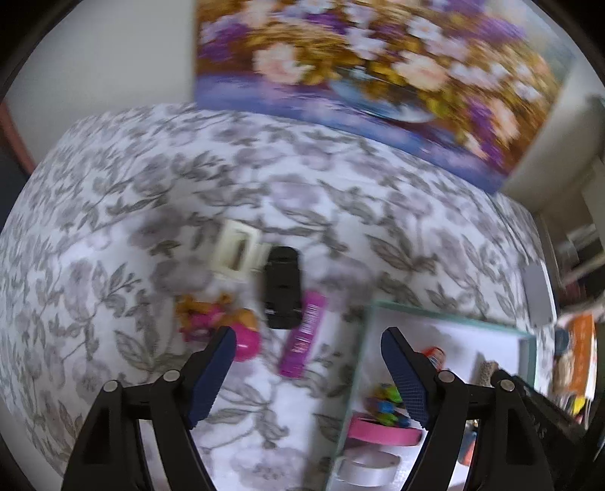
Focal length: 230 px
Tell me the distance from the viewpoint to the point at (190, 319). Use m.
approx. 0.173 m
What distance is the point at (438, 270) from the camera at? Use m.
approx. 0.247 m
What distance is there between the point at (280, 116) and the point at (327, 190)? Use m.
approx. 0.181 m
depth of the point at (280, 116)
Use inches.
approx. 12.5 in
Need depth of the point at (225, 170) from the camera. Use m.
approx. 0.262 m
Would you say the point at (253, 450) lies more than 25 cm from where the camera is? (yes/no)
no
